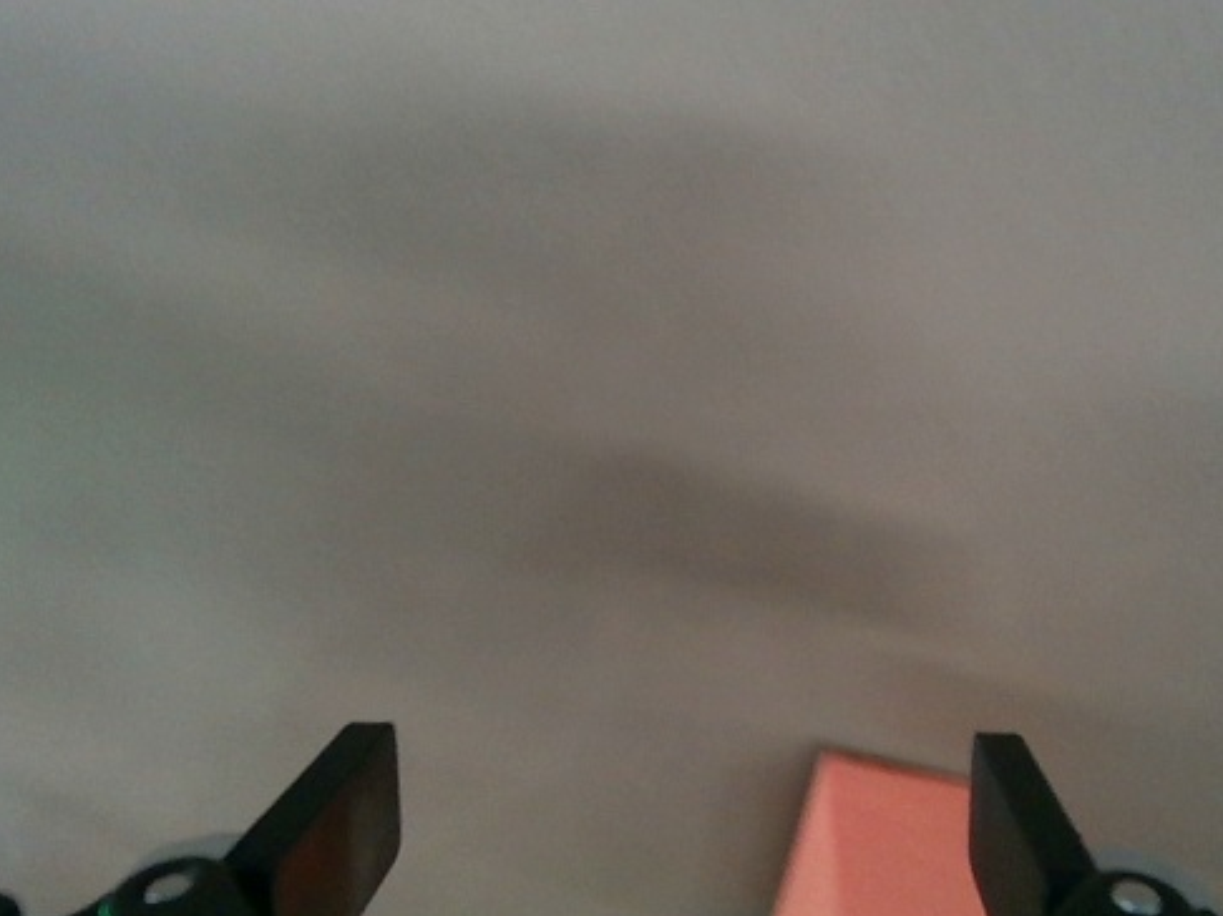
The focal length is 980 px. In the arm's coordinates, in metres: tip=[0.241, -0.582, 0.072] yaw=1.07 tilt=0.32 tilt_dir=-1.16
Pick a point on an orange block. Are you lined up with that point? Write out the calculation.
Orange block: at (876, 909)
Going straight down, the gripper lands at: (770, 555)
Error right in the image: about 0.030 m
Error up in the image: about -0.055 m
Image right, in the arm's axes = (cos(yaw), sin(yaw)) = (cos(1.07), sin(1.07)) = (0.480, 0.877)
Image up, in the arm's axes = (-sin(yaw), cos(yaw)) = (-0.877, 0.480)
Move = error right * image right + error up * image up = 0.030 * (0.480, 0.877) + (-0.055) * (-0.877, 0.480) = (0.063, 0.000) m
Target = tip + move = (0.241, -0.582) + (0.063, 0.000) = (0.304, -0.582) m
Length of the move = sqrt(0.063^2 + 0.000^2) = 0.063 m
Lined up (within 0.02 m)? 0.063 >= 0.02, so no
